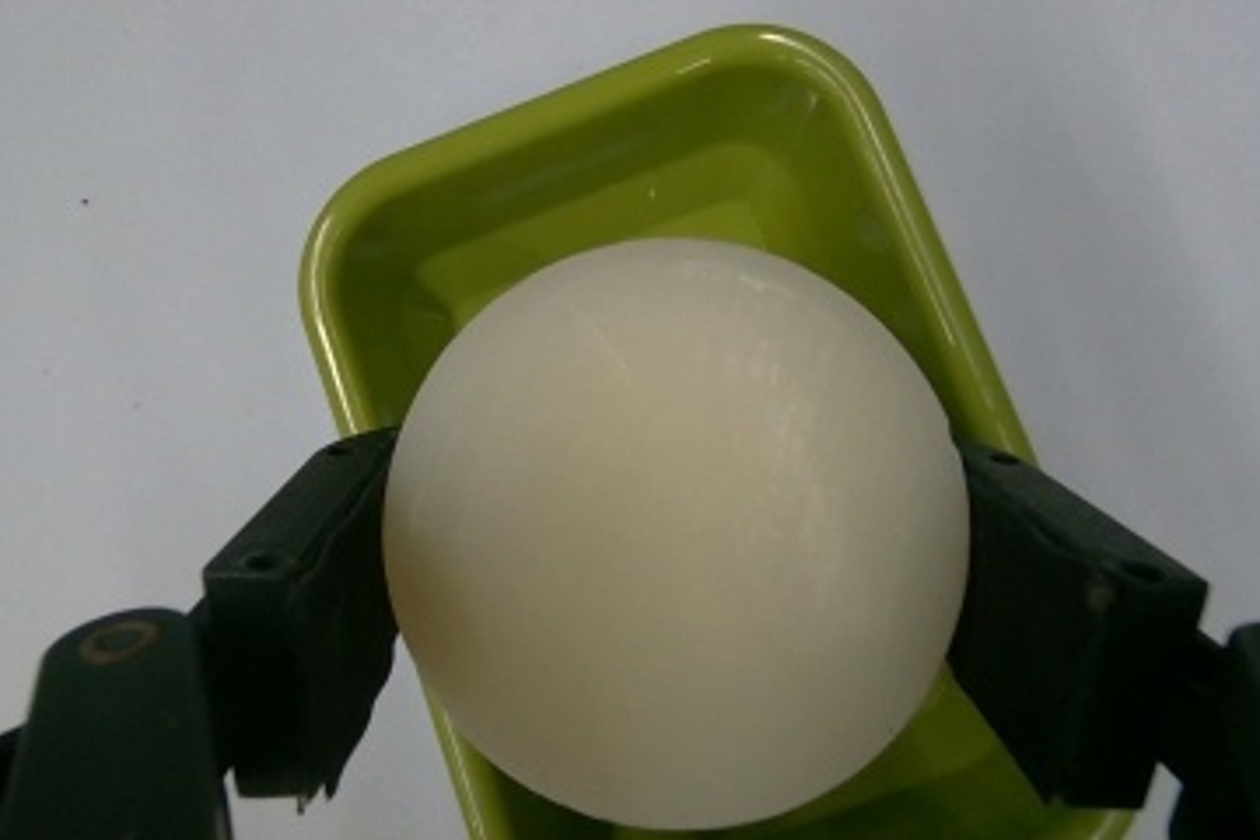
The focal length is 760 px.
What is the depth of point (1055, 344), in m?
0.138
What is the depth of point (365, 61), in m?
0.156
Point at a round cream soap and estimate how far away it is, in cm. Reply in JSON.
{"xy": [673, 509], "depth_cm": 6.7}
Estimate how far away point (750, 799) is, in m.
0.069
